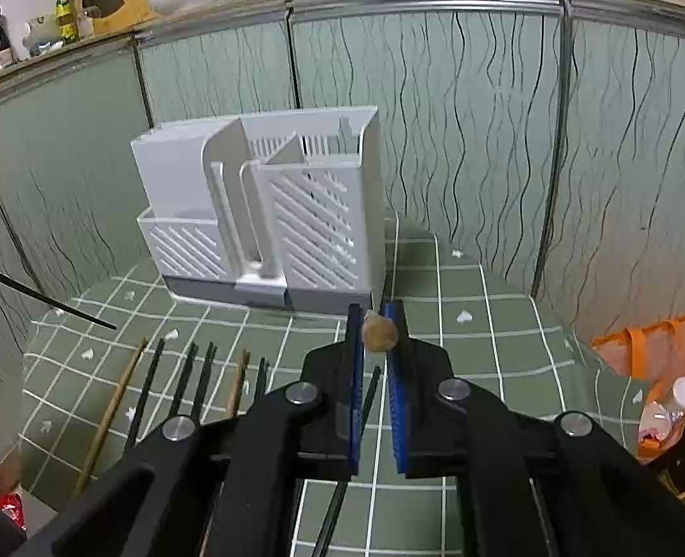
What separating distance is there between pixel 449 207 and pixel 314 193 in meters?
0.424

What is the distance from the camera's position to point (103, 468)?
0.870 feet

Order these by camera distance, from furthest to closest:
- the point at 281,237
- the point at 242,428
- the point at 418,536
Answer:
the point at 281,237 → the point at 418,536 → the point at 242,428

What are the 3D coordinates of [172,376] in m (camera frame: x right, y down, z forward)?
(-0.161, 0.097, 0.343)

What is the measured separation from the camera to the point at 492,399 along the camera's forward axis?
0.258 feet

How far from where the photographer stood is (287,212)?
313 millimetres

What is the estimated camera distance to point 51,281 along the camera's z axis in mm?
703

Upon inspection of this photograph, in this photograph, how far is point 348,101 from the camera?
617mm

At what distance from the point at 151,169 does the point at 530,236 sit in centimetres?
58.4

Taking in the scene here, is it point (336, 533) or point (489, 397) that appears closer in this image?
point (489, 397)

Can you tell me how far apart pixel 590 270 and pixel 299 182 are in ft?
1.829

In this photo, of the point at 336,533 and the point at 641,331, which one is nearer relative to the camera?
the point at 336,533

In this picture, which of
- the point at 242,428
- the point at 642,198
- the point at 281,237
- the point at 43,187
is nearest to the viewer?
the point at 242,428

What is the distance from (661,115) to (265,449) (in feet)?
2.029

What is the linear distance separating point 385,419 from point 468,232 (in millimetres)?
466

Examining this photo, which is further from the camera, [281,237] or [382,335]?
[281,237]

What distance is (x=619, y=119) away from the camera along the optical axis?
1.396 feet

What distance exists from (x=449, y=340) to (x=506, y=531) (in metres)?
0.314

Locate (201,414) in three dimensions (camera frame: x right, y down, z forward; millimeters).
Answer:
(-120, 119, 311)

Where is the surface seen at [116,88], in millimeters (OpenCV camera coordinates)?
(-542, -417, 735)

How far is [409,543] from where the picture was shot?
0.217 meters

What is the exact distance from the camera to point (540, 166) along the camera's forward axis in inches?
21.25

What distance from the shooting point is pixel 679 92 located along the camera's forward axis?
0.354m
